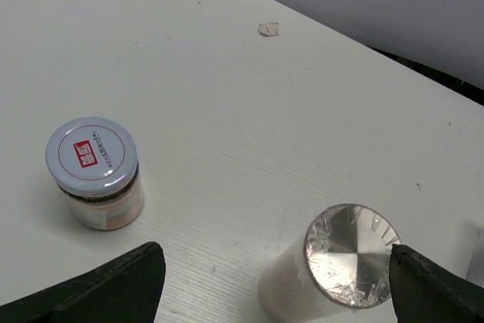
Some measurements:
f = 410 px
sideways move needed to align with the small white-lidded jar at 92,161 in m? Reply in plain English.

It's 0.137 m left.

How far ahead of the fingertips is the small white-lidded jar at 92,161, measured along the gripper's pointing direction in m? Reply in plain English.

Estimated 0.125 m.

